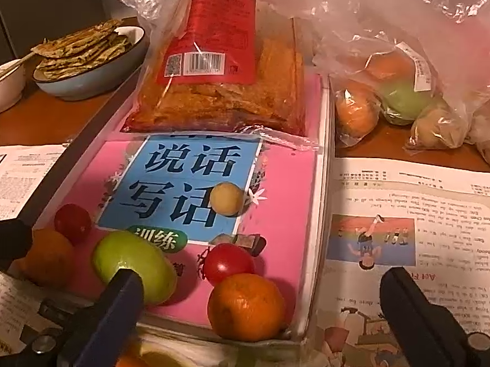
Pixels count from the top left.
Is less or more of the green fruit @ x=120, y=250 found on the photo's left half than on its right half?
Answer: more
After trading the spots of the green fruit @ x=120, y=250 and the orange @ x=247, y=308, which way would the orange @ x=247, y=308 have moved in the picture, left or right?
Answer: left
